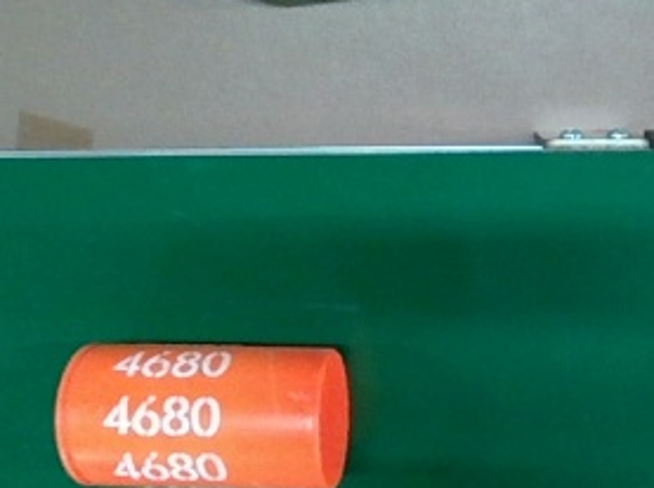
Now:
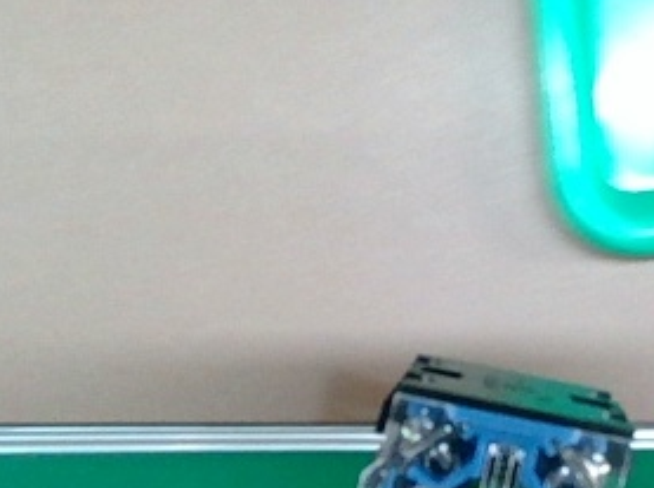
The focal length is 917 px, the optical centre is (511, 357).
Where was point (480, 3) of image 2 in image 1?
out of view
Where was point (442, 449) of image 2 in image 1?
out of view
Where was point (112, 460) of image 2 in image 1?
out of view
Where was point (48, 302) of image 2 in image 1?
out of view
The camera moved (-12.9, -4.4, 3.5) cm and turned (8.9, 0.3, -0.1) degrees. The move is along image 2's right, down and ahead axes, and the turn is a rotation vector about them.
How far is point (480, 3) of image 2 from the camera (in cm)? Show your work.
Same point in image 1: out of view, so can't triangulate
Estimated depth ≈ 30.8 cm
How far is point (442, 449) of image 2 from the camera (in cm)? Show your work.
Same point in image 1: out of view, so can't triangulate
Estimated depth ≈ 12.6 cm
